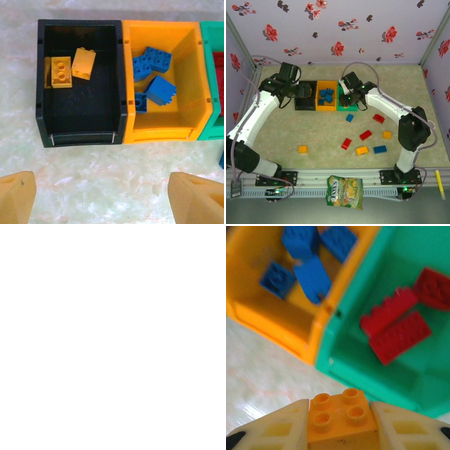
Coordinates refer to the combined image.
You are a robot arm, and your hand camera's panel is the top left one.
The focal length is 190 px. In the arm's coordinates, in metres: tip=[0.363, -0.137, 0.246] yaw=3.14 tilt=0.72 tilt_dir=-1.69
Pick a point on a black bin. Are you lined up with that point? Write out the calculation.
Black bin: at (44, 80)
Going straight down, the gripper lands at: (88, 155)
Error right in the image ≈ -0.064 m
Error up in the image ≈ 0.100 m
Image right, in the arm's axes = (cos(yaw), sin(yaw)) = (cos(3.14), sin(3.14)) = (-1.000, 0.002)
Image up, in the arm's axes = (-sin(yaw), cos(yaw)) = (-0.002, -1.000)
Move = error right × image right + error up × image up = -0.064 × (-1.000, 0.002) + 0.100 × (-0.002, -1.000) = (0.064, -0.100) m
Goal = tip + move = (0.363, -0.137) + (0.064, -0.100) = (0.427, -0.237) m
Distance to move = √(0.064² + (-0.100)²) = 0.119 m
Lined up (within 0.02 m)? 0.119 ≥ 0.02, so no
